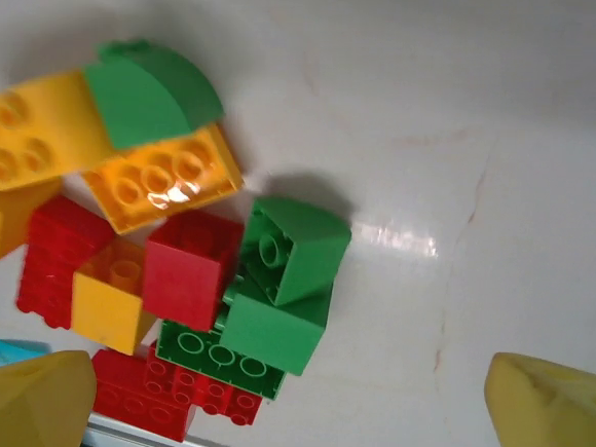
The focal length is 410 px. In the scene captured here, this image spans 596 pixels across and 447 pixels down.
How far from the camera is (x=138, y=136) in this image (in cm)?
13.5

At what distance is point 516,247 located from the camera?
0.535 ft

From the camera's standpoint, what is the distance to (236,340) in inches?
6.68

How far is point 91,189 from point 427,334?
16.4cm

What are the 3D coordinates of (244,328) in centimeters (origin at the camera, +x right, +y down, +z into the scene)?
(-2.2, 4.3, 16.6)

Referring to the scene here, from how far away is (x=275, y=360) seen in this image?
17.0 centimetres

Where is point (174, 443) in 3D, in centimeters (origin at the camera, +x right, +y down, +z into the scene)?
(-8.6, 15.2, 27.2)

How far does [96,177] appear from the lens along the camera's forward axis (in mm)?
169

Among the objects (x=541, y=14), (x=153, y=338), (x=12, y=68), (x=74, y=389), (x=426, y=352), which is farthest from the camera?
(x=153, y=338)

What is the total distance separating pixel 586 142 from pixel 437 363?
0.115 m

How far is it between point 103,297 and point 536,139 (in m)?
0.182

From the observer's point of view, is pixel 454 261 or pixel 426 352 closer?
pixel 454 261

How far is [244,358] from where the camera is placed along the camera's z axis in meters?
0.188

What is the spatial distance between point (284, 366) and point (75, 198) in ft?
0.410

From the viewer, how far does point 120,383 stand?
0.216m

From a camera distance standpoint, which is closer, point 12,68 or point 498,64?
point 498,64

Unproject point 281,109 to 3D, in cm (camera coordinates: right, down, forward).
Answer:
(-0.7, -4.3, 15.4)

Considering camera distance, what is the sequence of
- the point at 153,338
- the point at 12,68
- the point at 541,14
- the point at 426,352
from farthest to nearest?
the point at 153,338 → the point at 426,352 → the point at 12,68 → the point at 541,14

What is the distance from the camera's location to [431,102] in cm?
14.4

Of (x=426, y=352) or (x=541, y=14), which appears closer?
(x=541, y=14)

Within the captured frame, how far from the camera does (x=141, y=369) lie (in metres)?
0.224

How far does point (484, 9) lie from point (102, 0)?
0.133 metres

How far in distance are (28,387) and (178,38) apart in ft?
0.411
